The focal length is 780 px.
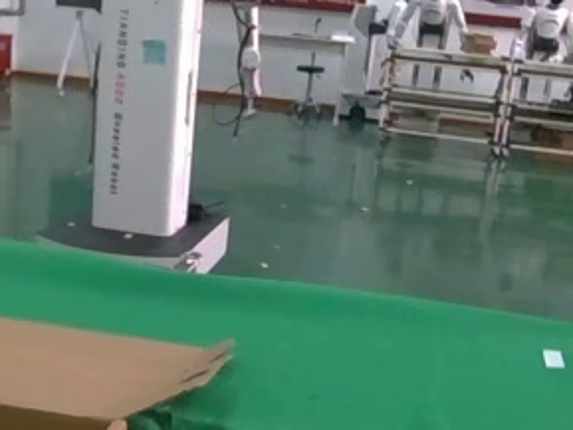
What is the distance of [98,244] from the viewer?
2.50 meters

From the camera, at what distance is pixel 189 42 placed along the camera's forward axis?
2.54 metres

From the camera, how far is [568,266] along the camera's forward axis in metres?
3.63

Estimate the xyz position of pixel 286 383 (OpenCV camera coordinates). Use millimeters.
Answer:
(0, 132, 606)

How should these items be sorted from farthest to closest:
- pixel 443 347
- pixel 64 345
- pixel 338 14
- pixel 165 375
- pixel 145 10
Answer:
pixel 338 14 → pixel 145 10 → pixel 443 347 → pixel 64 345 → pixel 165 375

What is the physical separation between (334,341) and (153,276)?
8.80 inches

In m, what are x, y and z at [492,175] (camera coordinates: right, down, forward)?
(1.367, -0.261, 5.199)

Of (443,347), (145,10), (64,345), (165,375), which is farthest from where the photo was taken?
(145,10)

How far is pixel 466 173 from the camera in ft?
17.05

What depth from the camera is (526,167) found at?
5562 millimetres

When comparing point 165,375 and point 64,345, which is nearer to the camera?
point 165,375

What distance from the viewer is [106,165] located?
8.554 ft

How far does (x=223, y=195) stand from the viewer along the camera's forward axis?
4205 mm

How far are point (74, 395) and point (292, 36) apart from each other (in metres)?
6.43

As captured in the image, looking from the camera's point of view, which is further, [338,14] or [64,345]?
[338,14]

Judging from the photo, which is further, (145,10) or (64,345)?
(145,10)

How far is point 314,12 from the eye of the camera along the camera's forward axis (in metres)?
6.66

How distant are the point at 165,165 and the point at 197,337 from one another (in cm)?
194.9

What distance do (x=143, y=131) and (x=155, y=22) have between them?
0.35m

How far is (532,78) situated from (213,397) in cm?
588.2

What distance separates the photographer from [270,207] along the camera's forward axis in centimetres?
409.1

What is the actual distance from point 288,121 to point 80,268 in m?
5.65

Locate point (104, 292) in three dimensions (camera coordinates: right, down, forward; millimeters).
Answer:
(-181, 77, 765)
